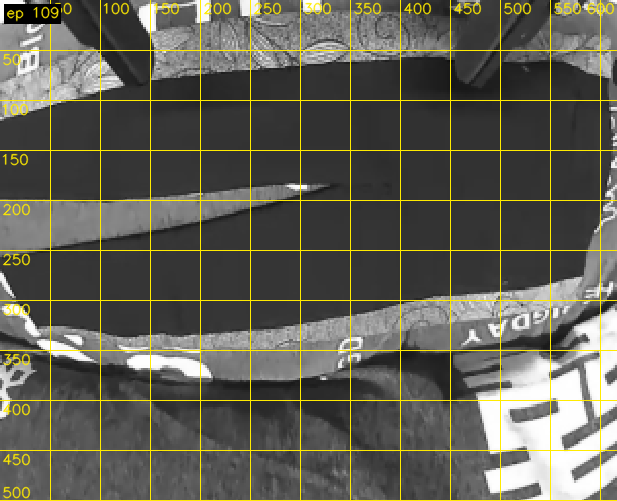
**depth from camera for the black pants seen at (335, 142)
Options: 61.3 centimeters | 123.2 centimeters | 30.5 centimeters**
30.5 centimeters

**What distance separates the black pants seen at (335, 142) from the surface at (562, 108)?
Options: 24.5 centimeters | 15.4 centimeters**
24.5 centimeters

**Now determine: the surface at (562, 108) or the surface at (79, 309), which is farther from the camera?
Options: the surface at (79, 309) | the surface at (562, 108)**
the surface at (79, 309)

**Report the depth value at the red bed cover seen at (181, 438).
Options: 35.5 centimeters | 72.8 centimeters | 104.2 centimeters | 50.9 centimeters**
35.5 centimeters

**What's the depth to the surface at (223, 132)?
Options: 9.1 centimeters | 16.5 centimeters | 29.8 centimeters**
29.8 centimeters

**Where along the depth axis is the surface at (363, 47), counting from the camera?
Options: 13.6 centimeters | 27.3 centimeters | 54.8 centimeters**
27.3 centimeters

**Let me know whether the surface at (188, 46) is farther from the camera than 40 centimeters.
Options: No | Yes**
No

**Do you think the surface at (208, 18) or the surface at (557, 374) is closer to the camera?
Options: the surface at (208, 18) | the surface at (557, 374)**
the surface at (208, 18)

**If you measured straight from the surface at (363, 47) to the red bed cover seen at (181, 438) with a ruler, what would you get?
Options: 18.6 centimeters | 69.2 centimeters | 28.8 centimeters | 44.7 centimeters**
44.7 centimeters

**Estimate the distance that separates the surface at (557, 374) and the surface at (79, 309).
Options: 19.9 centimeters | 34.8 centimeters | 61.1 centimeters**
61.1 centimeters

